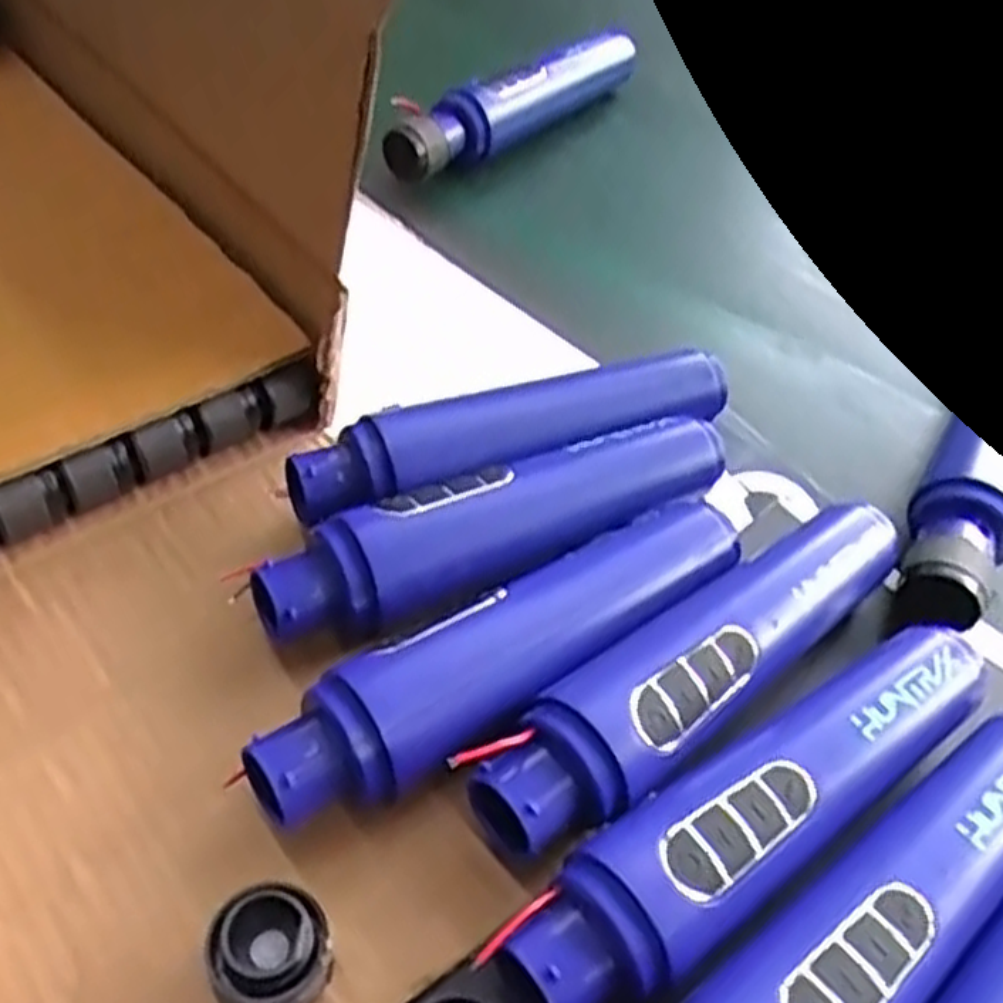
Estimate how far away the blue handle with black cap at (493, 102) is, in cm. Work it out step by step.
Endpoints: (381, 149), (633, 69)
Actual span ~ 14.8 cm
Span in the image = sqrt((633 - 381)**2 + (149 - 69)**2) = 264 px
Focal length ~ 1040 px
Depth = focal length * actual span / span in the image = 1040 * 14.8 / 264 = 58.3 cm
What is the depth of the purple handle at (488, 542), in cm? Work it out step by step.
Endpoints: (253, 602), (723, 465)
Actual span ~ 16.5 cm
Span in the image = sqrt((723 - 253)**2 + (602 - 465)**2) = 490 px
Depth = focal length * actual span / span in the image = 1040 * 16.5 / 490 = 35.0 cm
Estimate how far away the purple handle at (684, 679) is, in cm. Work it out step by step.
Endpoints: (477, 819), (897, 538)
Actual span ~ 15.6 cm
Span in the image = sqrt((897 - 477)**2 + (819 - 538)**2) = 505 px
Depth = focal length * actual span / span in the image = 1040 * 15.6 / 505 = 32.1 cm
